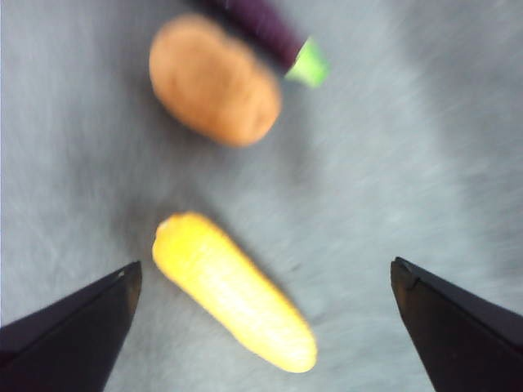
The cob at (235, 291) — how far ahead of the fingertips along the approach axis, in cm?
8.5 centimetres
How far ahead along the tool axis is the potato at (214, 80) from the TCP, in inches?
5.5 inches
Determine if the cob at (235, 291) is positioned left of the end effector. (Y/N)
Y
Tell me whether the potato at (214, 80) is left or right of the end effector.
left
